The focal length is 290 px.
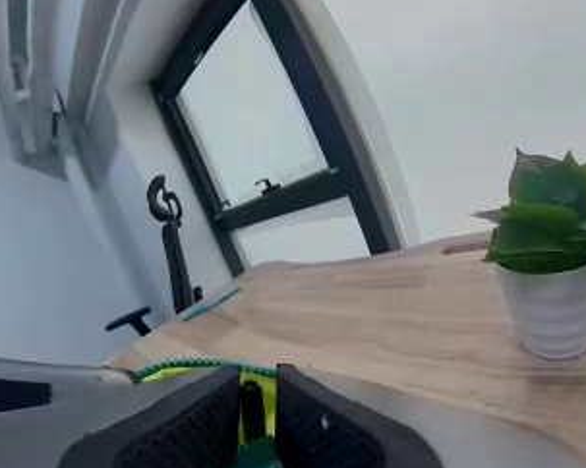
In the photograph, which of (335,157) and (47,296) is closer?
(335,157)

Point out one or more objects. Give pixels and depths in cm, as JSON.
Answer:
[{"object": "black pen", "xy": [248, 403], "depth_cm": 10.1}]

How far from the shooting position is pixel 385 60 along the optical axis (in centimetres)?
76.4

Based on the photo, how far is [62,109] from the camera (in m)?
1.493

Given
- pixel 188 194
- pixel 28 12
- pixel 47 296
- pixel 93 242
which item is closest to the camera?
pixel 28 12

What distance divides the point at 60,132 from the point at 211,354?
197.6 cm

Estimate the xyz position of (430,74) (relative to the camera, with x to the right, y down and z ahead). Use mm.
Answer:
(381, -424, 709)

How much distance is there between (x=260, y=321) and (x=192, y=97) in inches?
48.39

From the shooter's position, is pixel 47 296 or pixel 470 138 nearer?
pixel 470 138

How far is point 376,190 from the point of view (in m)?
0.901

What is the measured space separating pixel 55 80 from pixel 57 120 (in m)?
0.517

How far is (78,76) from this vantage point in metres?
1.256

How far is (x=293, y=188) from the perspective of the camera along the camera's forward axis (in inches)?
44.59

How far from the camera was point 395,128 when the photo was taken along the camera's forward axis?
84.2 cm

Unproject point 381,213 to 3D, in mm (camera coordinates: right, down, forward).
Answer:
(278, -62, 906)

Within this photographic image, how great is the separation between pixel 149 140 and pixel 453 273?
1.455 meters

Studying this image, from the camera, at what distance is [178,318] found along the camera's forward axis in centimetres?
76.5

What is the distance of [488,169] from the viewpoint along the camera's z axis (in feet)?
2.358
